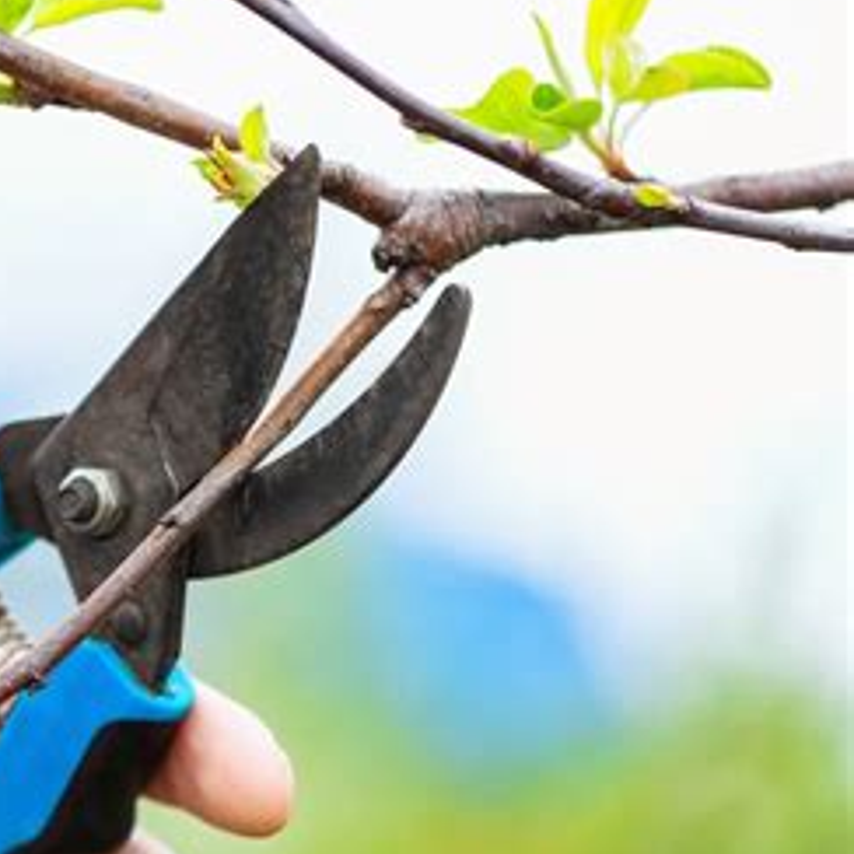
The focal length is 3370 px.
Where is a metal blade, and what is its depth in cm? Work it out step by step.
Position in the image: (173, 407)
Endpoints: (82, 596), (306, 155)
Span in pixels = sqrt((306 - 82)^2 + (596 - 155)^2) = 495 px
Physical span: about 6.3 cm
Depth = focal length * physical span / span in pixels = 3370 * 6.3 / 495 = 42.9 cm
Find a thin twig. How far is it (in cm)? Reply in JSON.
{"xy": [152, 544], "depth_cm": 38.5}
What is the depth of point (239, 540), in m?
0.424
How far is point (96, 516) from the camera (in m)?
0.449
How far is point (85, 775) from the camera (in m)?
0.452
